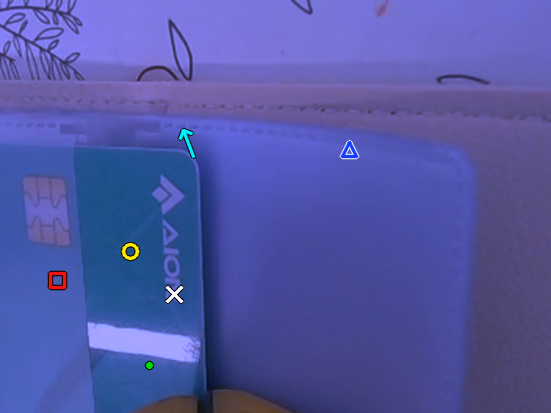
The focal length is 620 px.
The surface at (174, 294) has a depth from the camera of ten centimetres.
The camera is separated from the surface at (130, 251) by ten centimetres.
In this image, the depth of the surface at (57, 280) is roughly ten centimetres.
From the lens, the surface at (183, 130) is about nine centimetres away.
